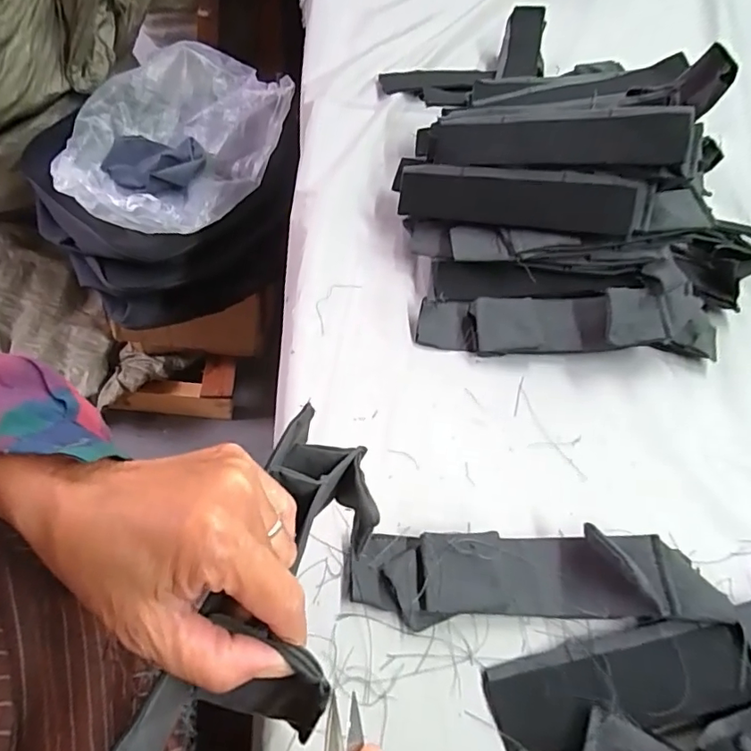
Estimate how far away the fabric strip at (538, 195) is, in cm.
44.6
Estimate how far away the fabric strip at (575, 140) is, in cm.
43.1
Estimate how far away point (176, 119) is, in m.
0.863
